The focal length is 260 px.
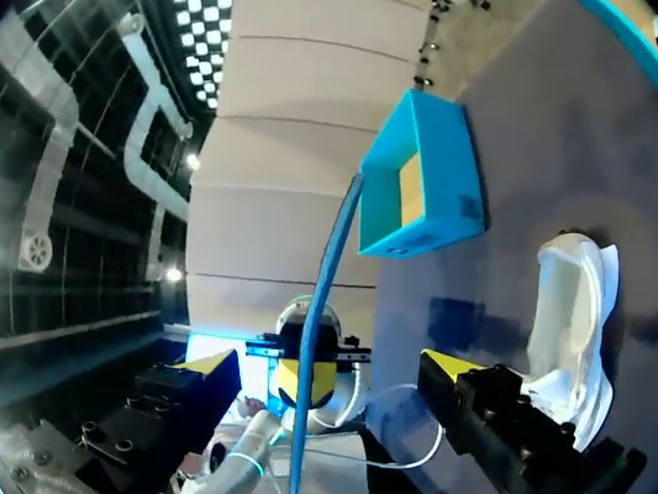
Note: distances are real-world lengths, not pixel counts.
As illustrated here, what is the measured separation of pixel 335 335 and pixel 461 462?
0.423 m

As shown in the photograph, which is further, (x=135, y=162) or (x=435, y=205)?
(x=135, y=162)

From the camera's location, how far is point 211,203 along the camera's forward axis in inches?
69.88

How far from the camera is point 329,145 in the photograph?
6.805 feet

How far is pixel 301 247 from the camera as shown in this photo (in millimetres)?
1903

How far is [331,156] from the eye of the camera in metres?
2.030

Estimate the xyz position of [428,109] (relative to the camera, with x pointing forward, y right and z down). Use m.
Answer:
(0.449, 0.202, -0.282)

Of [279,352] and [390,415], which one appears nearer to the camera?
[279,352]

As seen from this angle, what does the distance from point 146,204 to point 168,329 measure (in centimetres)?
287.7

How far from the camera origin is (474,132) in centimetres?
44.6

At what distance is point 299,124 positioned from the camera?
211.5 centimetres

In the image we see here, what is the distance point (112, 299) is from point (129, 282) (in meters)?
0.559

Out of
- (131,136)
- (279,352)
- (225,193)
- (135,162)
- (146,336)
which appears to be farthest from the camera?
(146,336)

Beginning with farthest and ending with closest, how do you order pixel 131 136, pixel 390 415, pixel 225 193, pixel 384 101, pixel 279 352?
pixel 131 136
pixel 384 101
pixel 225 193
pixel 390 415
pixel 279 352

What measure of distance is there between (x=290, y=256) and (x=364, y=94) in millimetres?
1596

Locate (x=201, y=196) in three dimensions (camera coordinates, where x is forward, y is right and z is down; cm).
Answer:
(175.9, -94.8, -38.2)

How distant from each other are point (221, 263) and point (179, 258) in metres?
4.303

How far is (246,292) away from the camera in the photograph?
188.4 cm

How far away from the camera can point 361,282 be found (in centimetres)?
200.0

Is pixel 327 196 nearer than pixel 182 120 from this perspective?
Yes

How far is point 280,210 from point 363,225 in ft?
3.923

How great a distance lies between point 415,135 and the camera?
0.611m

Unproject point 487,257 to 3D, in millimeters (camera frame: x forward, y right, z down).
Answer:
(414, 289, 16)
